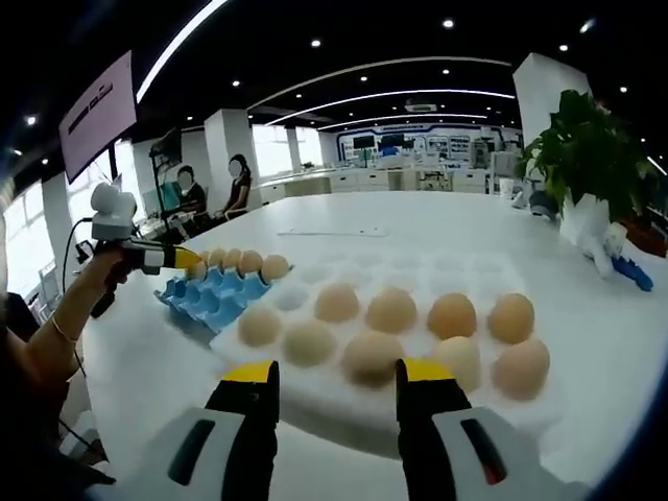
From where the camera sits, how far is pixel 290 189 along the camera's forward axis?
129.15 inches

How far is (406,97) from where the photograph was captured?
4.71 m

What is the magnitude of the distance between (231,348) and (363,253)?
217 millimetres

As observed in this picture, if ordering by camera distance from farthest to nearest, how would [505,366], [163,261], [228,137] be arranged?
[228,137], [163,261], [505,366]

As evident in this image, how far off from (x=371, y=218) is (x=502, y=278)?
423 mm

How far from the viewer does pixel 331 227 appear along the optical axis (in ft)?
1.87

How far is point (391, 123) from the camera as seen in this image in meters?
5.66

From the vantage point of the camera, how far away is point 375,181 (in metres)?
2.58

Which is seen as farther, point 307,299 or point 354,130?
point 354,130

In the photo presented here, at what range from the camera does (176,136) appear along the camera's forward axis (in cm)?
124.6

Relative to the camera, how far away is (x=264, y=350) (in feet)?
0.53

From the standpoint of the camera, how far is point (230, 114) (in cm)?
337.9

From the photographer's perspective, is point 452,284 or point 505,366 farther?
point 452,284

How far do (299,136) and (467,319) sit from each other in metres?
6.61

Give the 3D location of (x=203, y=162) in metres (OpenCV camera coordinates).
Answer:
(-3.152, -2.270, 4.095)

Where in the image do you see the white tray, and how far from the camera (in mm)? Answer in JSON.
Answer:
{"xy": [360, 411], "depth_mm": 110}

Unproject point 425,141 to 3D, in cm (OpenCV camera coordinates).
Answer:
(265.8, -357.1, 561.6)

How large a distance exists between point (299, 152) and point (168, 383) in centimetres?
651.3
